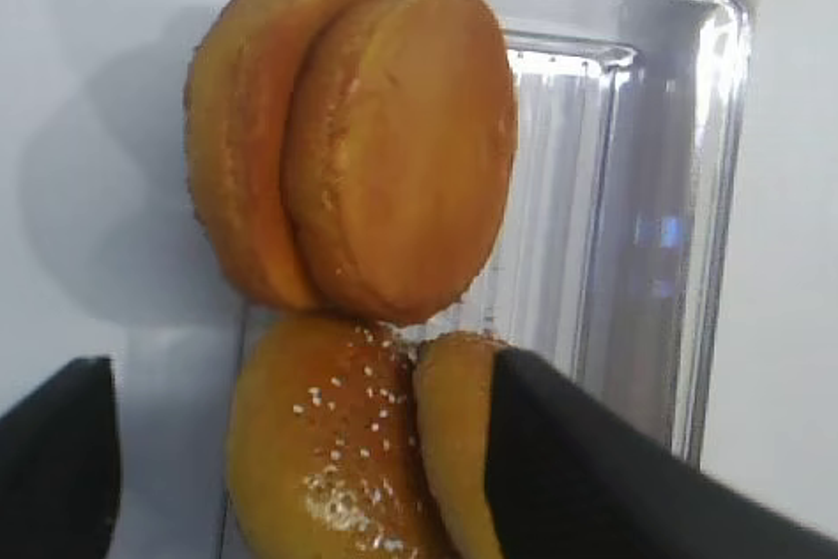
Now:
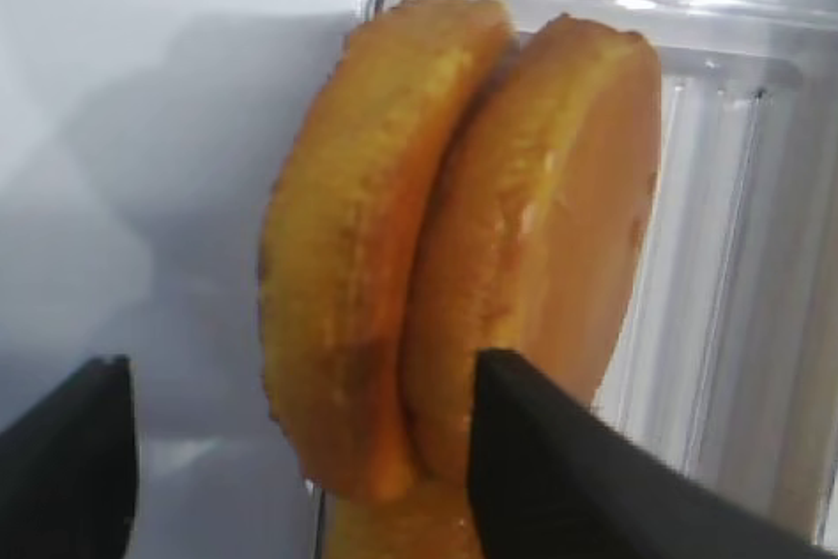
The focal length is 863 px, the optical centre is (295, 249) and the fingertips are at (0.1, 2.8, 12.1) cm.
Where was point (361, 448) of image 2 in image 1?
[249, 221]
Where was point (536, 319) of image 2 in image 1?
[374, 150]
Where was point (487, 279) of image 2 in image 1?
[331, 108]
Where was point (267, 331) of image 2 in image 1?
[189, 142]
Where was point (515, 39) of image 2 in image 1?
out of view
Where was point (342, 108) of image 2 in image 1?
[241, 3]
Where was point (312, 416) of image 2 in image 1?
[215, 198]
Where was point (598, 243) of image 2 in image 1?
[446, 129]
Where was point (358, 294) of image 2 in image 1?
[239, 103]
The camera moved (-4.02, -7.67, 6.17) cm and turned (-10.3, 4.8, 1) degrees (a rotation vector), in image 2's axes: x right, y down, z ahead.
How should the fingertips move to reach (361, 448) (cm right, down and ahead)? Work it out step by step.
In image 1: (249, 221)
Lens distortion: small
With the camera's turn undone = (249, 221) rotated by (10.3, -4.8, -1) degrees = (172, 64)
Disparity in y = 64 − 448 = -384 px
Pixels from centre = 64 − 249 = -185 px
Depth = (focal length × move down − pixels from centre × move ahead) ÷ disparity = (863 × (-7.67) − (-185) × 6.17) ÷ (-384) = (-6619.21 − (-1141.45)) ÷ (-384) = -5477.76 ÷ (-384) = 14.3 cm
Right of the camera = (x − centre x) × depth ÷ focal length = (361 − 295) × 14.3 ÷ 863 = 1.1 cm
Down from the camera = (y − centre y) × depth ÷ focal length = (448 − 249) × 14.3 ÷ 863 = 3.3 cm
From the fingertips = (right, down, depth) − fingertips = (1.1, 3.3, 14.3) − (0.1, 2.8, 12.1) = (1.0, 0.5, 2.2) cm
Between the fingers? no
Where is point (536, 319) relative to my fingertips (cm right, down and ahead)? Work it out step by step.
In image 1: (374, 150)
Lens distortion: small
With the camera's turn undone = (374, 150) rotated by (10.3, -4.8, -1) degrees = (300, -12)
Disparity in y = -12 − 319 = -331 px
Pixels from centre = -12 − 249 = -261 px
Depth = (focal length × move down − pixels from centre × move ahead) ÷ disparity = (863 × (-7.67) − (-261) × 6.17) ÷ (-331) = (-6619.21 − (-1610.37)) ÷ (-331) = -5008.84 ÷ (-331) = 15.1 cm
Right of the camera = (x − centre x) × depth ÷ focal length = (536 − 295) × 15.1 ÷ 863 = 4.2 cm
Down from the camera = (y − centre y) × depth ÷ focal length = (319 − 249) × 15.1 ÷ 863 = 1.2 cm
From the fingertips = (right, down, depth) − fingertips = (4.2, 1.2, 15.1) − (0.1, 2.8, 12.1) = (4.1, -1.6, 3.0) cm
Between the fingers? no
